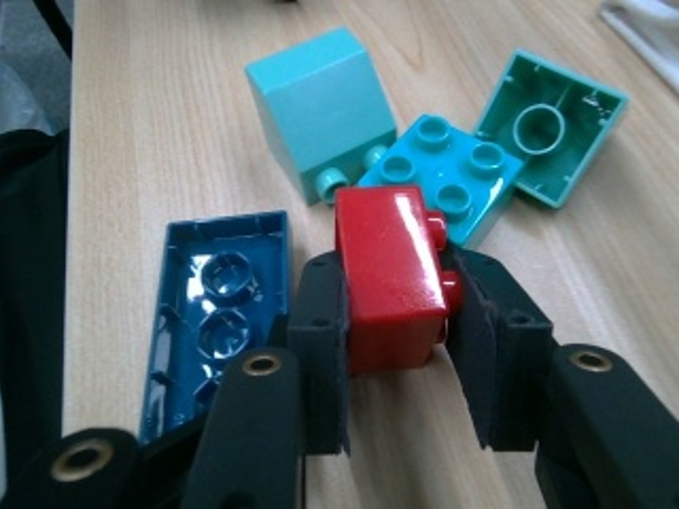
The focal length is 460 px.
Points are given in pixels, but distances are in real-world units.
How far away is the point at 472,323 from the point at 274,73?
86 millimetres

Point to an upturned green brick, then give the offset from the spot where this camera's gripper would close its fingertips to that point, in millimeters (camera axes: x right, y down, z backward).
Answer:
[548, 126], offset (42, -41, -9)

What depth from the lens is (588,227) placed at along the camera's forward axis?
0.127 metres

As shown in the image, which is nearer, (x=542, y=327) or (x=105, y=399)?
(x=542, y=327)

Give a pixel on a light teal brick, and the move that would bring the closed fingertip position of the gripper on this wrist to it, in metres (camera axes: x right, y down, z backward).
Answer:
[323, 104], offset (-0.019, -0.047, -0.013)

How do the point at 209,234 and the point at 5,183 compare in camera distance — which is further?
the point at 5,183

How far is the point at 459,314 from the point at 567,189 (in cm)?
5.7

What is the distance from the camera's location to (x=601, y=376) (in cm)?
6.0

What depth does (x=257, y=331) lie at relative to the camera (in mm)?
103

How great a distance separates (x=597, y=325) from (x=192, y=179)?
125 mm

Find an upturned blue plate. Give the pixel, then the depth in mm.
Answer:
[215,308], 117 mm

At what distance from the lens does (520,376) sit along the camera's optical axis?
6.6 cm

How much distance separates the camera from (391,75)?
165 mm

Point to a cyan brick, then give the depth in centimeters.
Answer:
[444, 177], 11.7 centimeters

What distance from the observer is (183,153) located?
0.508 feet

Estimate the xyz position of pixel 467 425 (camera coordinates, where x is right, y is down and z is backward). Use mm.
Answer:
(30, 39, -104)

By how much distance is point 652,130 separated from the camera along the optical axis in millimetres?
142

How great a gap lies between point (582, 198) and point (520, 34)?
3.03 inches

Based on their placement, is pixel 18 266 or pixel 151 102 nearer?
pixel 151 102

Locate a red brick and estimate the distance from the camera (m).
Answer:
(391, 276), 0.079 m

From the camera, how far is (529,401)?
0.068 m

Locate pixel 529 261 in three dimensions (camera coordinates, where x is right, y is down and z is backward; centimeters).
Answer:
(5.2, 0.2, -12.3)
